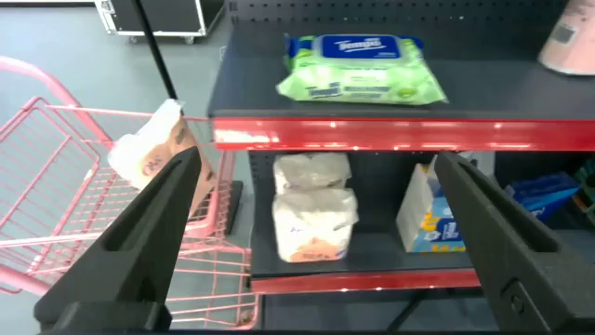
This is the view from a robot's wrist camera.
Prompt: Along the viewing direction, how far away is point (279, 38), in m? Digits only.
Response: 0.533

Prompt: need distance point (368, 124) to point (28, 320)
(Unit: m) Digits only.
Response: 1.409

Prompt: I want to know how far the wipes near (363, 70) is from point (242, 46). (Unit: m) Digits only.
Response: 0.245

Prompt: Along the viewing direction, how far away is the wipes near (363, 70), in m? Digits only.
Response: 0.359

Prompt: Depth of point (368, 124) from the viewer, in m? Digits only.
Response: 0.373

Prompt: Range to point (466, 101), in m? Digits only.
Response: 0.397

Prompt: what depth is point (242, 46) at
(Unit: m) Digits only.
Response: 0.513

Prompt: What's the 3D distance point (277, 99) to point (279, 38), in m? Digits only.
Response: 0.197

